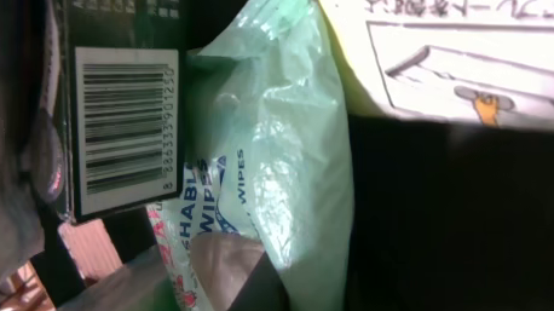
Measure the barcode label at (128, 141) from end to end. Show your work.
Actual size ≈ 3.1 cm
Edge pixels: (126, 48), (130, 202)
Size in pixels = √((130 - 126)² + (202 - 48)²) = 154 px
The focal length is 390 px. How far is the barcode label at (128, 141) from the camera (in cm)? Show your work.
Depth = focal length × actual size / size in pixels = 390 × 3.1 / 154 = 7.9 cm
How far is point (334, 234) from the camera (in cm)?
6.8
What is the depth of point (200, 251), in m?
0.098
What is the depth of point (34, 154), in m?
0.076
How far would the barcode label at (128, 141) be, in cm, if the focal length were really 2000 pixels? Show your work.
Depth = focal length × actual size / size in pixels = 2000 × 3.1 / 154 = 40.3 cm
